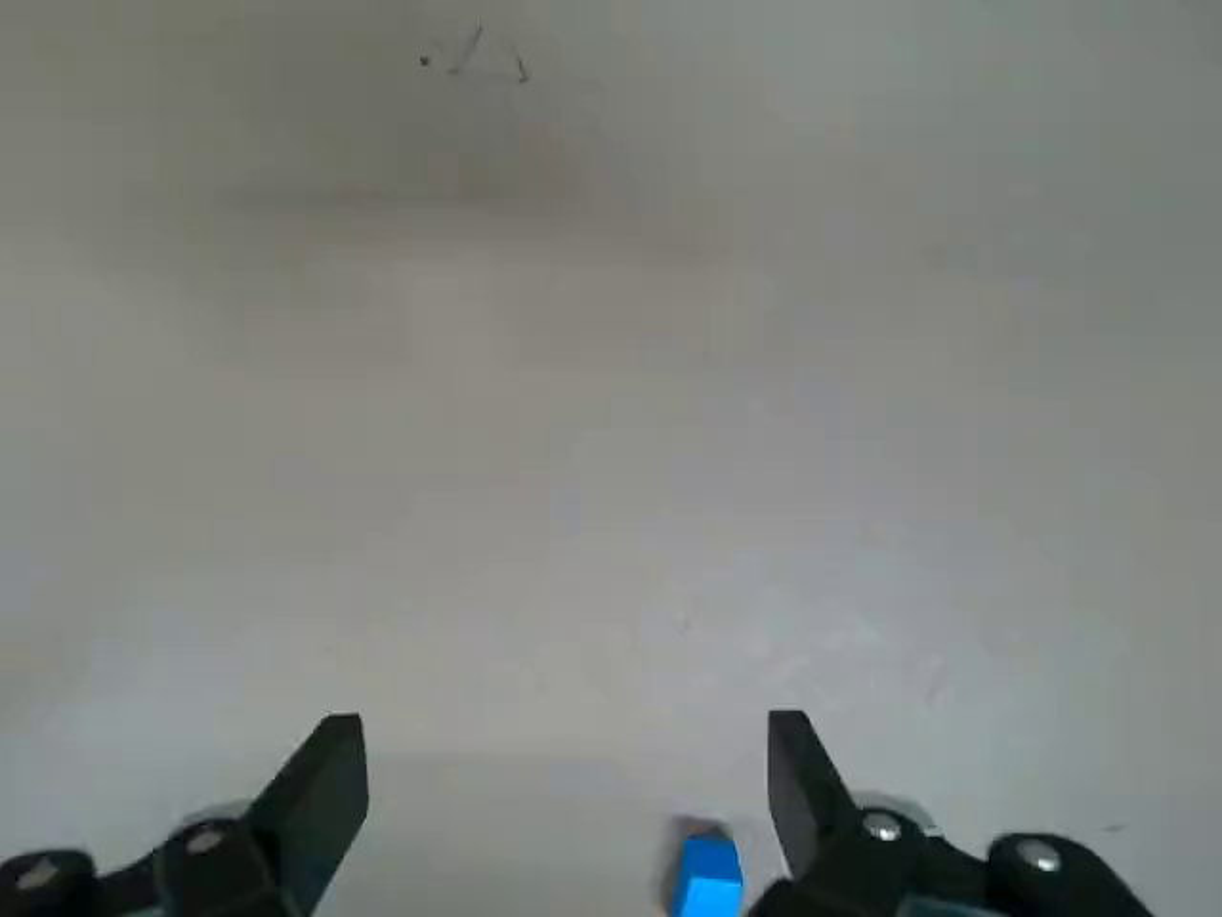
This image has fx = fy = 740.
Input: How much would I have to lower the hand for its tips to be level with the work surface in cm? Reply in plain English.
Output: The tips are 9.6 centimeters up.
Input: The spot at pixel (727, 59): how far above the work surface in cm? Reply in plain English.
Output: Its height is 0.0 centimeters.
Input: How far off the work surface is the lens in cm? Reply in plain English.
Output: It's 23.2 centimeters up.
